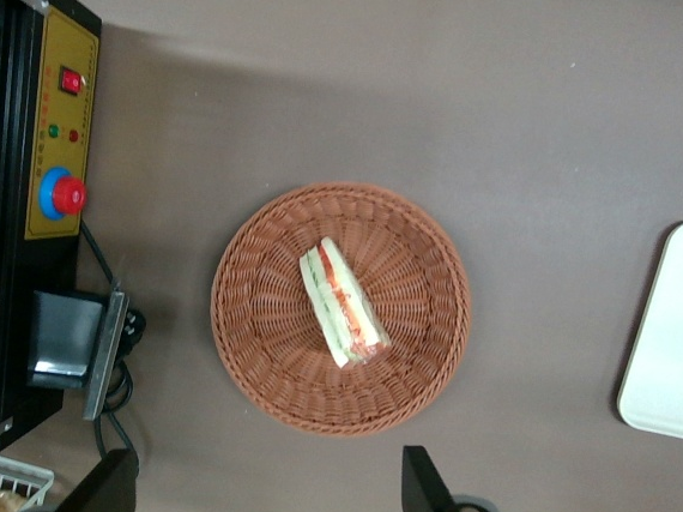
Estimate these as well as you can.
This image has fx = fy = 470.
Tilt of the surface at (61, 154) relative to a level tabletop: 86 degrees
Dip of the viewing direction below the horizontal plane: 85 degrees
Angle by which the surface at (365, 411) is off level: 55 degrees
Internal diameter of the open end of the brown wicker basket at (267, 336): 27.6 centimeters
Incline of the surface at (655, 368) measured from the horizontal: 0 degrees
